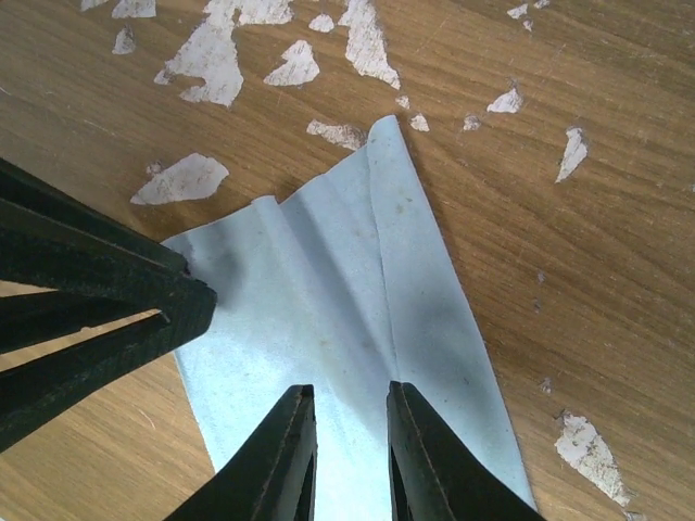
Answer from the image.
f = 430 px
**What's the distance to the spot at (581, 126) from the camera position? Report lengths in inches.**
Close to 4.7 in.

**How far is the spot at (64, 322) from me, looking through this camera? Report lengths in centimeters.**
Estimated at 12.5 cm.

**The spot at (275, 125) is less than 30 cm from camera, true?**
yes

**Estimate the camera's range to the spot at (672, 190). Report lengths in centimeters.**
Around 11.6 cm.

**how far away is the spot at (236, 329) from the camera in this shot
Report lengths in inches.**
Maybe 5.6 in.

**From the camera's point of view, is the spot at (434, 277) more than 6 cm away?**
yes

